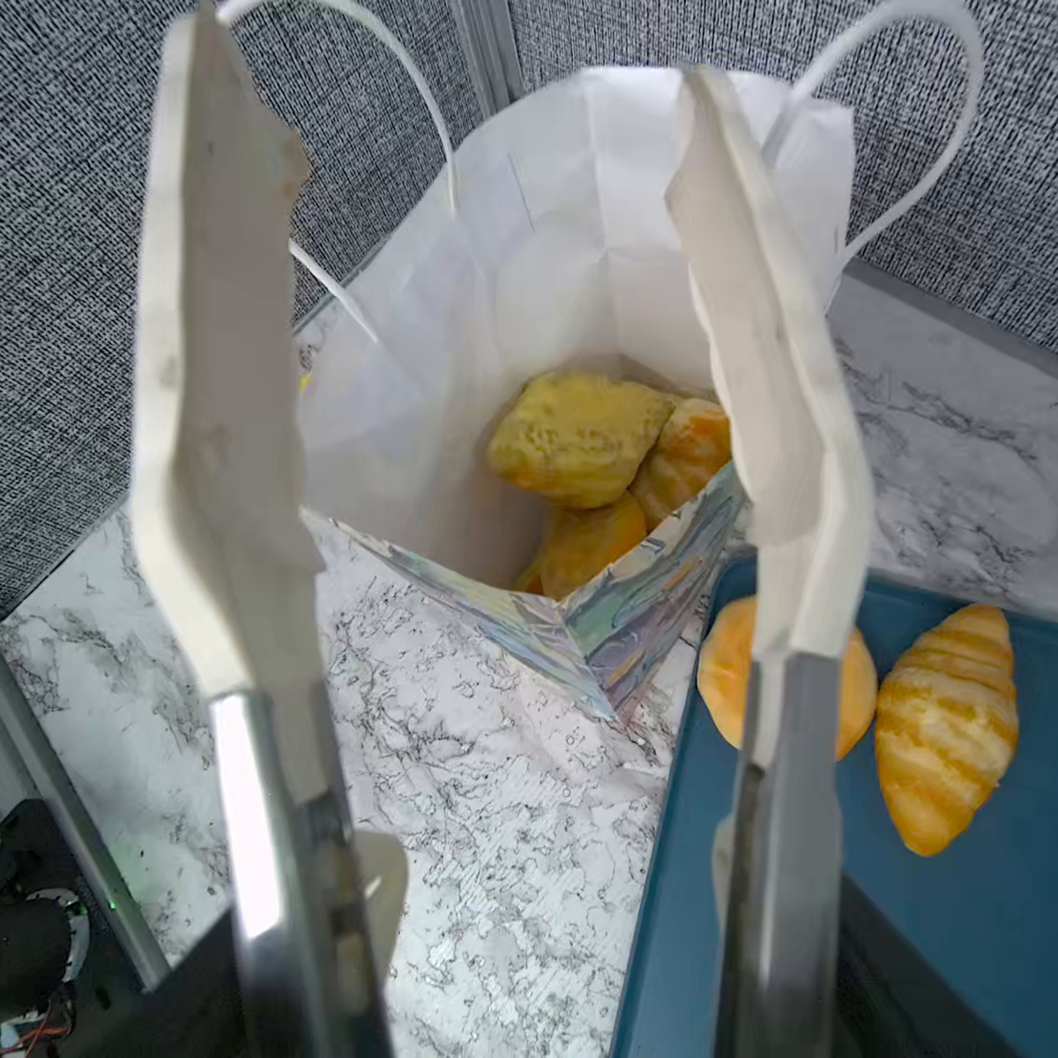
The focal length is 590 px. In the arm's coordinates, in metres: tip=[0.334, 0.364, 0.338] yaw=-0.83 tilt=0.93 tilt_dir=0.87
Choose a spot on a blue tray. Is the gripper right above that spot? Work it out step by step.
Blue tray: at (1049, 912)
Where the gripper would land: (633, 824)
Gap right in the picture ~ 0.224 m
Gap up in the picture ~ -0.041 m
Picture right, in the arm's axes = (cos(yaw), sin(yaw)) = (cos(-0.83), sin(-0.83)) = (0.675, -0.738)
Picture up, in the arm's axes = (-sin(yaw), cos(yaw)) = (0.738, 0.675)
Move = gap right * picture right + gap up * picture up = 0.224 * (0.675, -0.738) + (-0.041) * (0.738, 0.675) = (0.121, -0.193) m
Goal = tip + move = (0.334, 0.364) + (0.121, -0.193) = (0.455, 0.171) m
Distance to move = sqrt(0.121**2 + (-0.193)**2) = 0.228 m
Lined up (within 0.02 m)? 0.228 >= 0.02, so no
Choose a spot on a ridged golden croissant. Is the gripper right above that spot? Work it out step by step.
Ridged golden croissant: at (949, 692)
Where the gripper would land: (633, 824)
Gap right in the picture ~ 0.182 m
Gap up in the picture ~ 0.061 m
Picture right, in the arm's axes = (cos(yaw), sin(yaw)) = (cos(-0.83), sin(-0.83)) = (0.675, -0.738)
Picture up, in the arm's axes = (-sin(yaw), cos(yaw)) = (0.738, 0.675)
Move = gap right * picture right + gap up * picture up = 0.182 * (0.675, -0.738) + 0.061 * (0.738, 0.675) = (0.168, -0.093) m
Goal = tip + move = (0.334, 0.364) + (0.168, -0.093) = (0.502, 0.271) m
Distance to move = sqrt(0.168**2 + (-0.093)**2) = 0.192 m
Lined up (within 0.02 m)? 0.192 >= 0.02, so no
